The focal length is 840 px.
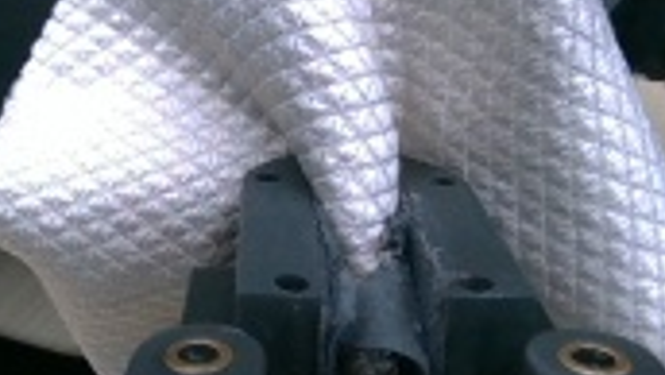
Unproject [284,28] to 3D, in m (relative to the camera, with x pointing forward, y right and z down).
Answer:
(0.093, -0.006, -0.018)

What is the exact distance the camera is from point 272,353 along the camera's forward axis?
7.7 cm

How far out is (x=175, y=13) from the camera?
0.326 feet

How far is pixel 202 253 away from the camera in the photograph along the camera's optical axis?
109mm

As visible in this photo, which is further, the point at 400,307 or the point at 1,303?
the point at 1,303

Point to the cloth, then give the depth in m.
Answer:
(369,52), 0.096 m

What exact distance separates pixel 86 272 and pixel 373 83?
0.152ft

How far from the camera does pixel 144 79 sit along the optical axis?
0.345 feet

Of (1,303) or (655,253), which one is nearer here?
(655,253)

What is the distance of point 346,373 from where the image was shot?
3.44 inches

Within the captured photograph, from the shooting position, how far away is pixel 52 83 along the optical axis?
0.110 meters

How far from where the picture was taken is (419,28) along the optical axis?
95mm

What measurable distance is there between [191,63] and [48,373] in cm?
24.2

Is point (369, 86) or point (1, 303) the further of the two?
point (1, 303)

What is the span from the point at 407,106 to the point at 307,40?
1.5 cm

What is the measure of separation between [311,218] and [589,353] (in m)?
0.033

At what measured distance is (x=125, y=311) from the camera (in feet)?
0.389

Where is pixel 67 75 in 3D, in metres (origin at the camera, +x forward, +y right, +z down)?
(0.109, -0.035, -0.015)
